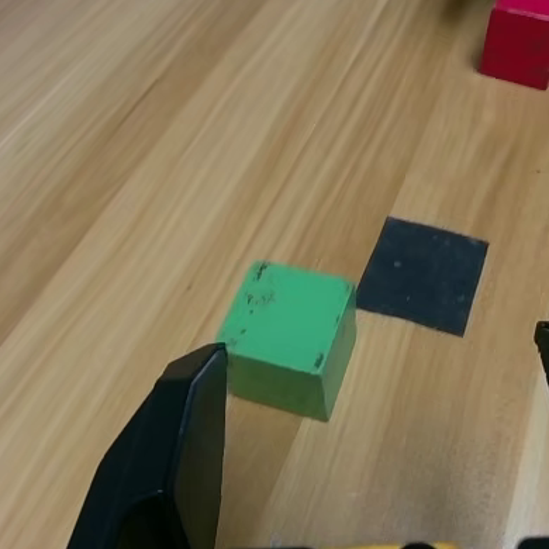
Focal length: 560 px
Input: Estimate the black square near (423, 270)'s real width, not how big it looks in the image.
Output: About 0.048 m.
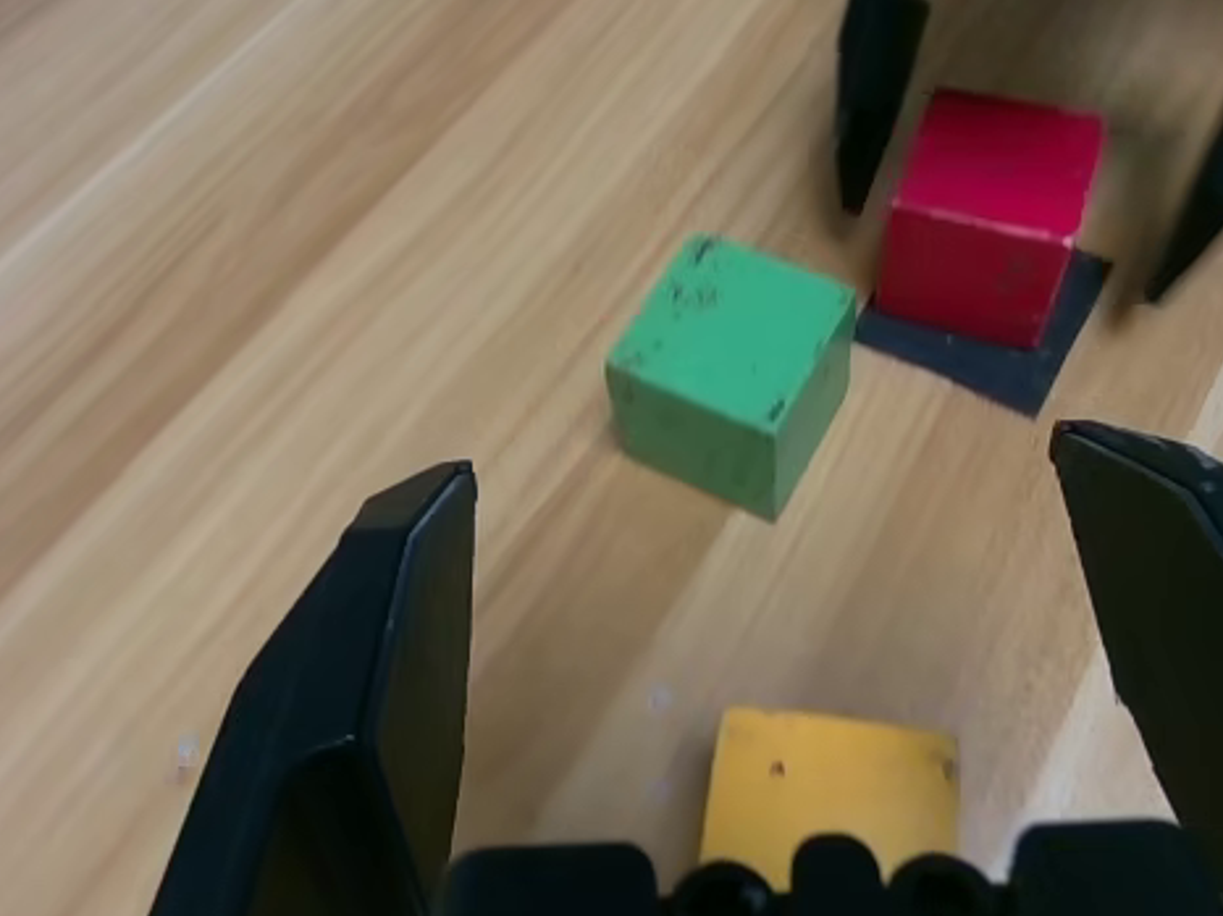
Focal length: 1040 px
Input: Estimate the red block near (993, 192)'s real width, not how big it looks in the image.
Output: About 0.039 m.
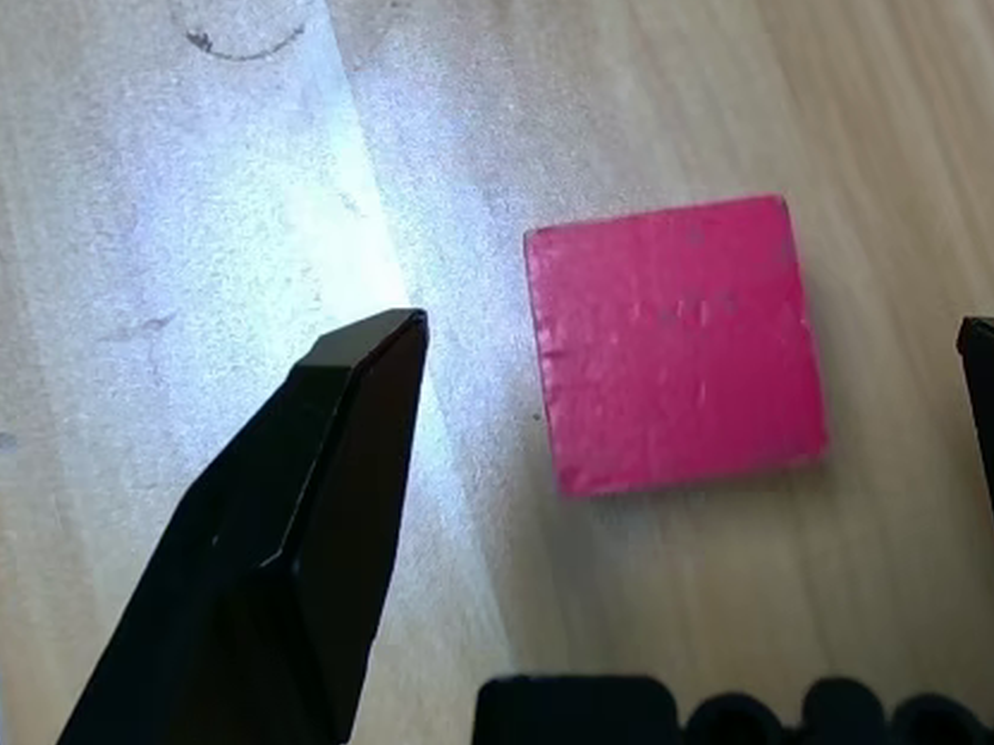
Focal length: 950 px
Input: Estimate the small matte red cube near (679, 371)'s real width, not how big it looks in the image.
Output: About 0.039 m.
